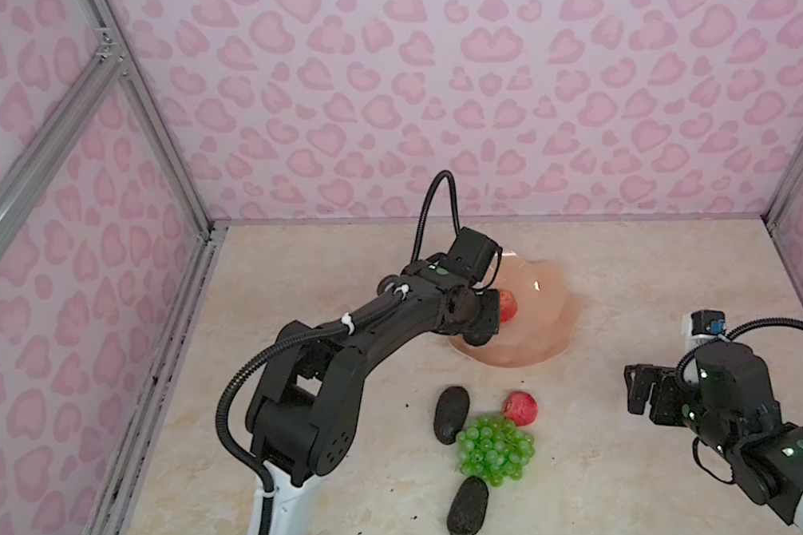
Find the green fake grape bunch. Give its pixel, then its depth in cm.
(492, 449), 86.0 cm
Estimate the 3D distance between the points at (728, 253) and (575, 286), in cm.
32.4
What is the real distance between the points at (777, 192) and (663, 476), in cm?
66.5
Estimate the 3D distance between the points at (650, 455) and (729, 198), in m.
0.608
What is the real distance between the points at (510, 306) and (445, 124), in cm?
35.4
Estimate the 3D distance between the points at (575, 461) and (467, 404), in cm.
18.6
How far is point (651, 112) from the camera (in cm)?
108.2
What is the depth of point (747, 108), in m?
1.074
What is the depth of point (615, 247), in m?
1.203
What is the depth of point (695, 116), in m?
1.090
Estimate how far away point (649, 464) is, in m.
0.905
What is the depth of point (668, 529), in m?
0.848
